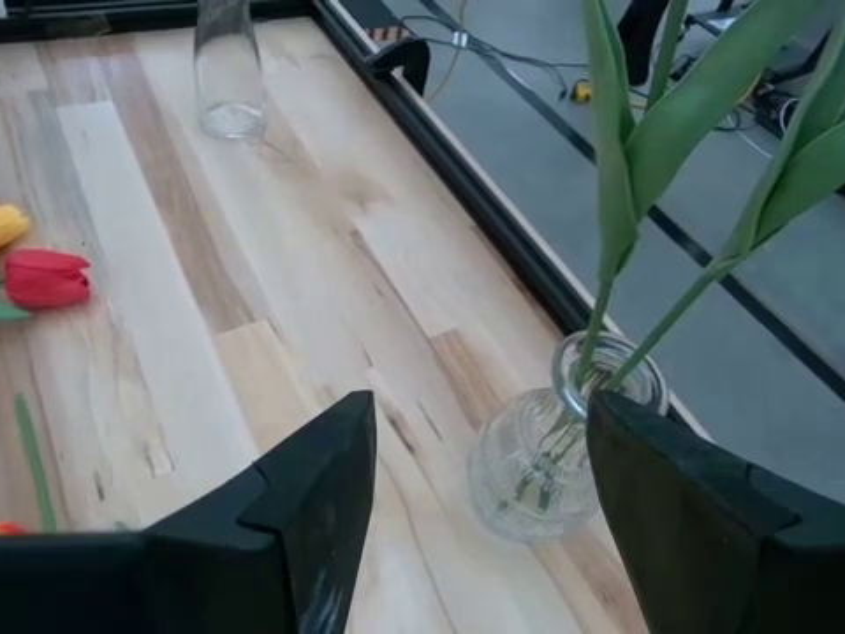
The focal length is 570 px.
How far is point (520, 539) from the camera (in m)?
0.313
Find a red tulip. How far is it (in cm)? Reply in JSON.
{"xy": [44, 279], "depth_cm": 34.0}
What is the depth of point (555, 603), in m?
0.304
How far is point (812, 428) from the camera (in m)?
1.496
